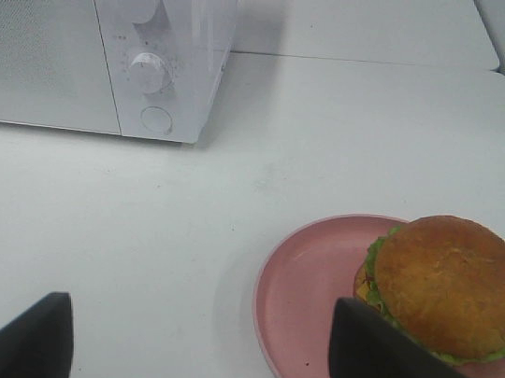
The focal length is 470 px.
How far is the pink plate located at 304,298 from the end of the gripper fingers in centimetres?
30.2 cm.
In which lateral direction, left or right, does the burger located at 441,279 sit relative to the gripper?
Right.
what depth is the burger located at 441,279 at
Use centimetres.
31.1 cm.
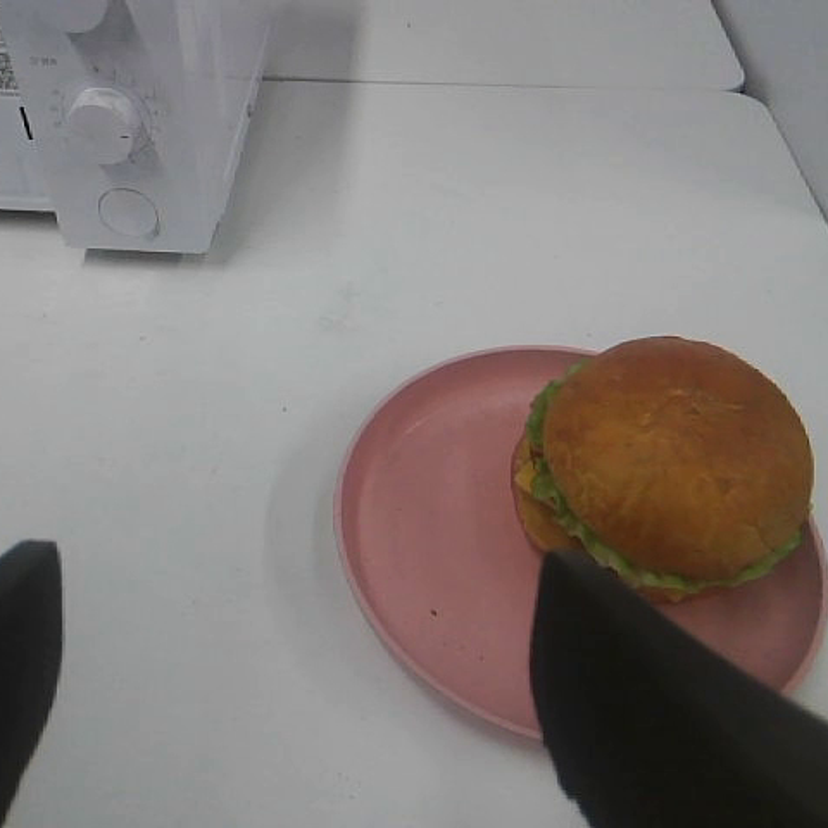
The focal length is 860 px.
How far is the burger located at 668,463 from the end of the gripper fingers in centimetres?
20.0 cm.
